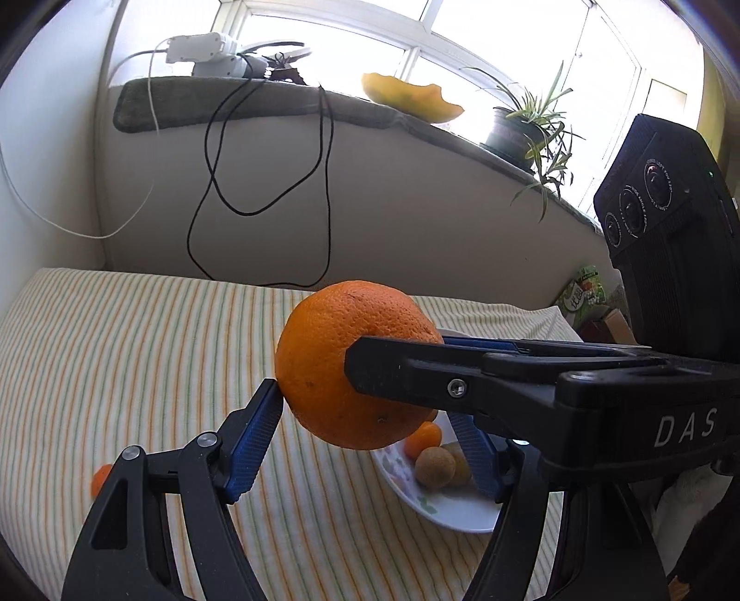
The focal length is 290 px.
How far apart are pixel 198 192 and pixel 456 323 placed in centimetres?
38.8

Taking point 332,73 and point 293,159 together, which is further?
point 332,73

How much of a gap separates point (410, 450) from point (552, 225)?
63.0cm

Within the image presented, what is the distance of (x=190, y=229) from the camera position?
360 mm

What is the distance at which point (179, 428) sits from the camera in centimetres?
14.1

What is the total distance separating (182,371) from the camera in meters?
0.17

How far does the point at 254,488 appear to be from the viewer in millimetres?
134

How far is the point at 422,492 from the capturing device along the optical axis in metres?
0.14

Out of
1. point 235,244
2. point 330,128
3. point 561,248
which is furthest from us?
point 561,248

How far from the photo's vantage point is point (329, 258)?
1.582 ft

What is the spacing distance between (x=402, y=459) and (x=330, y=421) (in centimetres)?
9.6

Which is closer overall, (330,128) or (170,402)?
(170,402)

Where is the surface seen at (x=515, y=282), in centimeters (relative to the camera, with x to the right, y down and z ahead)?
(38.4, -6.5, 65.2)

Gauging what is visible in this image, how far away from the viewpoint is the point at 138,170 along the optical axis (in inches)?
10.73

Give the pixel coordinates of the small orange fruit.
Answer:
(99, 478)

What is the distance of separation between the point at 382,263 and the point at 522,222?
0.32 m

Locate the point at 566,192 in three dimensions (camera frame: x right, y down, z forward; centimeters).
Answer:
(133.4, -76.1, 141.4)

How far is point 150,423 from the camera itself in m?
0.13
